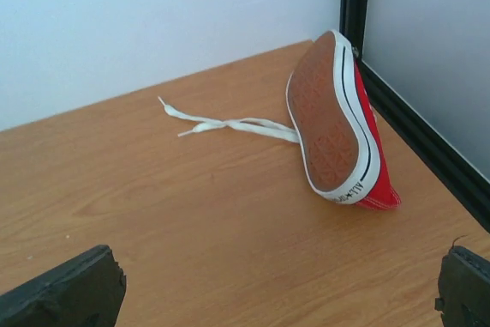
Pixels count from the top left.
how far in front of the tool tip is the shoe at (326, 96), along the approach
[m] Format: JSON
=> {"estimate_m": 0.256}
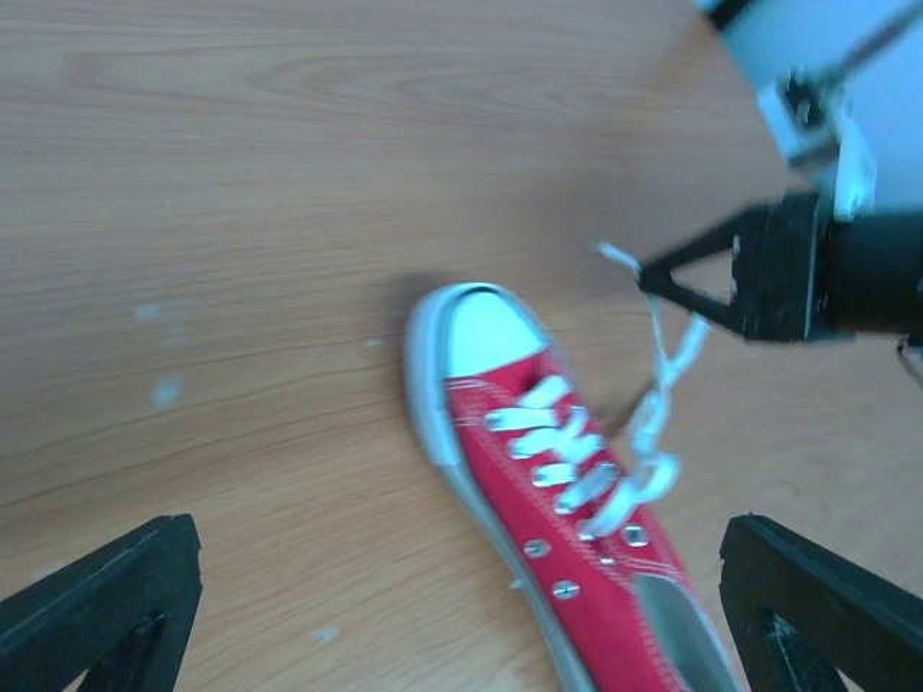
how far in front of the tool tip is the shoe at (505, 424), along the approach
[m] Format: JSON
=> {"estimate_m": 0.145}
